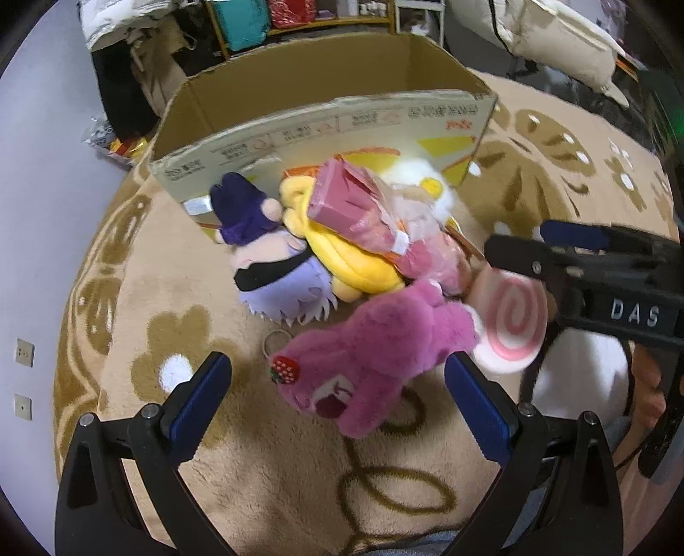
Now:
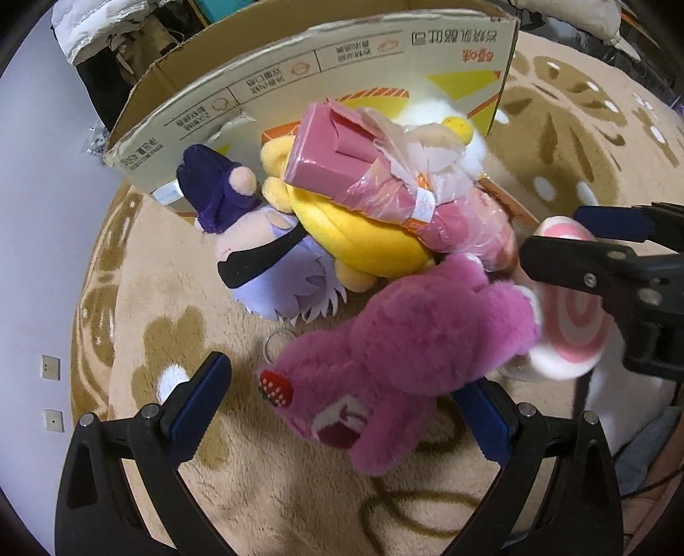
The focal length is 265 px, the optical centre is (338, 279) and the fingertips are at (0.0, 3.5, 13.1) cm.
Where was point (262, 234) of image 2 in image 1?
[278, 251]
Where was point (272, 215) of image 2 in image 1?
[289, 238]
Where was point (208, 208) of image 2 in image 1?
[238, 225]
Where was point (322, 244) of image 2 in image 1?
[325, 264]
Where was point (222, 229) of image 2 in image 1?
[245, 242]
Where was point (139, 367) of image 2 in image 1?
[141, 355]
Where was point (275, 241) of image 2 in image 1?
[290, 258]
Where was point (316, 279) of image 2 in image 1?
[316, 290]
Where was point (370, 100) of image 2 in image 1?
[371, 156]
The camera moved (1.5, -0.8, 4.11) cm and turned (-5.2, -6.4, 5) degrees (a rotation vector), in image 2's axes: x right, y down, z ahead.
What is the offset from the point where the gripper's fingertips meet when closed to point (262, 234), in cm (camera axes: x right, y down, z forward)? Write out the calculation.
Match in image 1: (278, 251)
Lens distortion: small
Without the rotation = (278, 251) rotated by (5.2, 6.4, -5) degrees = (305, 231)
Parallax in x = 305 − 262 = 43 px
Pixels from centre = 305 − 338 = -33 px
Depth = (focal length × move right − pixels from centre × move ahead) ÷ parallax = (265 × 1.5 − (-33) × 4.11) ÷ 43 = (397.5 − (-135.63)) ÷ 43 = 533.13 ÷ 43 = 12.4 cm
Right of the camera ≈ -3.7 cm
Down from the camera ≈ -2.2 cm
From the fingertips = (right, down, depth) − fingertips = (-3.7, -2.2, 12.4) − (0.0, 3.5, 13.1) = (-3.7, -5.7, -0.7) cm
Between the fingers? no
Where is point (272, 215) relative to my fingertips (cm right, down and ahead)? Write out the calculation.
Match in image 1: (289, 238)
Lens distortion: small
Without the rotation = (289, 238) rotated by (5.2, 6.4, -5) degrees = (314, 217)
Parallax in x = 314 − 272 = 42 px
Pixels from centre = 314 − 338 = -24 px
Depth = (focal length × move right − pixels from centre × move ahead) ÷ parallax = (265 × 1.5 − (-24) × 4.11) ÷ 42 = (397.5 − (-98.64)) ÷ 42 = 496.14 ÷ 42 = 11.8 cm
Right of the camera ≈ -3.0 cm
Down from the camera ≈ -3.0 cm
From the fingertips = (right, down, depth) − fingertips = (-3.0, -3.0, 11.8) − (0.0, 3.5, 13.1) = (-3.0, -6.5, -1.3) cm
Between the fingers? no
